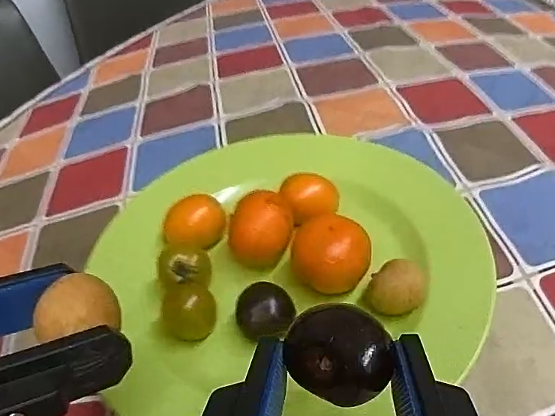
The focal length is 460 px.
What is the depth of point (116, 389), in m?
0.18
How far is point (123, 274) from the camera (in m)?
0.24
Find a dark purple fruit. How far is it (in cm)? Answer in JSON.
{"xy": [337, 351], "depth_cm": 11.0}
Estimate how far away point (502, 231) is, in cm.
26.8
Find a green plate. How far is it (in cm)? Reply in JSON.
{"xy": [412, 216], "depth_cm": 26.2}
